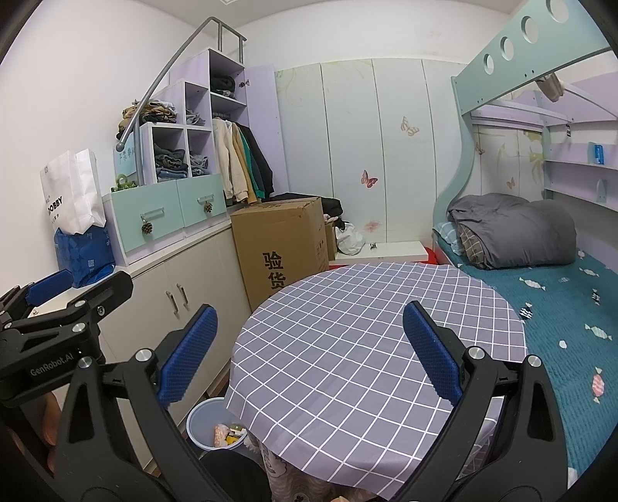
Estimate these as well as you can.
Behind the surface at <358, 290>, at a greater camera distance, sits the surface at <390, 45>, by 79.1 centimetres.
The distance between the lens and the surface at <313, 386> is 29.7 centimetres.
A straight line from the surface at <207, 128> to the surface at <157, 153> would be 44.1 centimetres long.
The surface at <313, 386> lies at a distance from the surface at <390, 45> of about 212.3 centimetres.
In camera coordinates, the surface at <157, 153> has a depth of 90.7 centimetres.
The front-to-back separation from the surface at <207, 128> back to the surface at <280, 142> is 47.7 centimetres.
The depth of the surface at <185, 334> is 8.3 centimetres.
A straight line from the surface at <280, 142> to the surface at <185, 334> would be 181.7 centimetres long.
